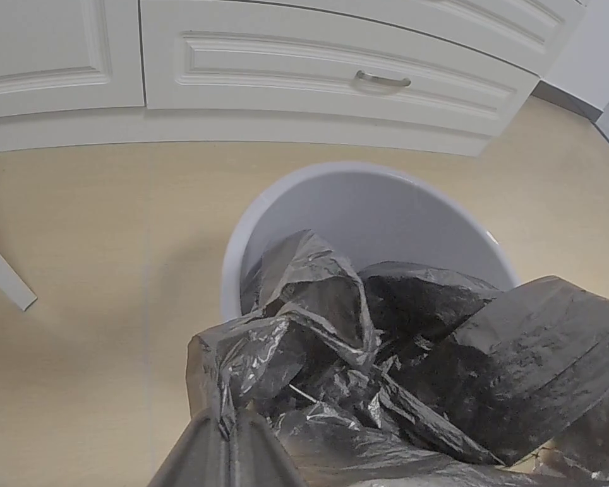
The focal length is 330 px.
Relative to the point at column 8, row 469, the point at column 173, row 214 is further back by 10.0 in.
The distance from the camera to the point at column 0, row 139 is 15.8 in.
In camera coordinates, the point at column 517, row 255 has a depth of 26.0 in.
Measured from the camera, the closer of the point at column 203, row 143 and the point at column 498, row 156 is the point at column 203, row 143.
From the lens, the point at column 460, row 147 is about 30.5 in away.
